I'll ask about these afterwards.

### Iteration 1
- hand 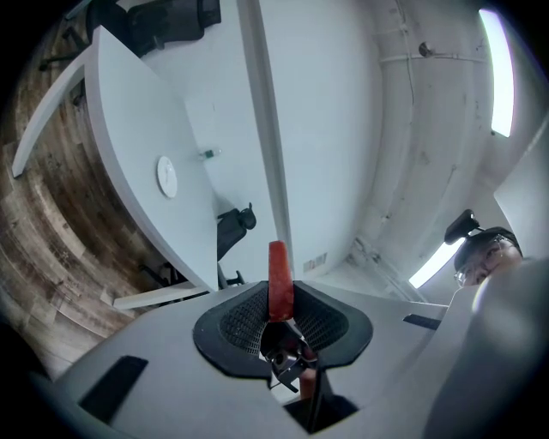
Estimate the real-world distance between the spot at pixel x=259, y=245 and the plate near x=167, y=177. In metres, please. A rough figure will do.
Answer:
1.5
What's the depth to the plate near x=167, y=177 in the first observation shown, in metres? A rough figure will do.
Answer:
0.4
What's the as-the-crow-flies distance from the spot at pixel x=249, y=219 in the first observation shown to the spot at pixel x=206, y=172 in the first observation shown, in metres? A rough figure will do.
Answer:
0.6

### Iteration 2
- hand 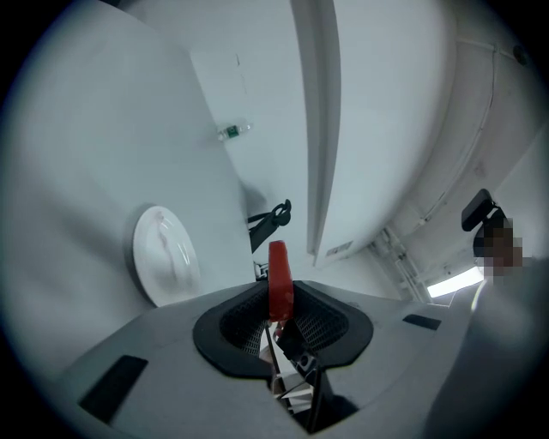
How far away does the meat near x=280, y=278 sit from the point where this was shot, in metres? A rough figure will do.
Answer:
0.1
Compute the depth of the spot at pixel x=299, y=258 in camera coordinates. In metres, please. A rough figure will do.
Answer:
2.3
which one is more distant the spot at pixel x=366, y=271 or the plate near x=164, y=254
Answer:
spot at pixel x=366, y=271
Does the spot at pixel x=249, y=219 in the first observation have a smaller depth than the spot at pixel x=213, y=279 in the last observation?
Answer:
no
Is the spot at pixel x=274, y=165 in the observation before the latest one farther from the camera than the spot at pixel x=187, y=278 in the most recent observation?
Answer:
yes
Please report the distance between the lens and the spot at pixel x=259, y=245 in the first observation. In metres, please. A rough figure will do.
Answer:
1.8
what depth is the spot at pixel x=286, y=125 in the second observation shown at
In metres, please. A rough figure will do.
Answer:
0.7
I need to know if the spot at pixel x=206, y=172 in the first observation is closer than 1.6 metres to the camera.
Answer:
yes
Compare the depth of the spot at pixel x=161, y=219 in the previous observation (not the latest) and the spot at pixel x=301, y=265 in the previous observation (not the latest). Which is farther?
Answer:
spot at pixel x=301, y=265 in the previous observation (not the latest)
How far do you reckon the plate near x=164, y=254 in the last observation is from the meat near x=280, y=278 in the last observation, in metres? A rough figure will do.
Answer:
0.2
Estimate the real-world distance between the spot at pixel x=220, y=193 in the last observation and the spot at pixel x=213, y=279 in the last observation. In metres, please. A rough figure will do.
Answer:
0.3
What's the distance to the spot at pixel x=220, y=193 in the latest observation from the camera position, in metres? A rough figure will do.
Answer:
0.5
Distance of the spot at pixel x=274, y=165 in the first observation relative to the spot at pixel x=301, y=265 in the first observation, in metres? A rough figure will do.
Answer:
1.8
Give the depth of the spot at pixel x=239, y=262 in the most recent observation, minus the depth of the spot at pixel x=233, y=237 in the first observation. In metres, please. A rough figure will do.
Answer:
-0.8
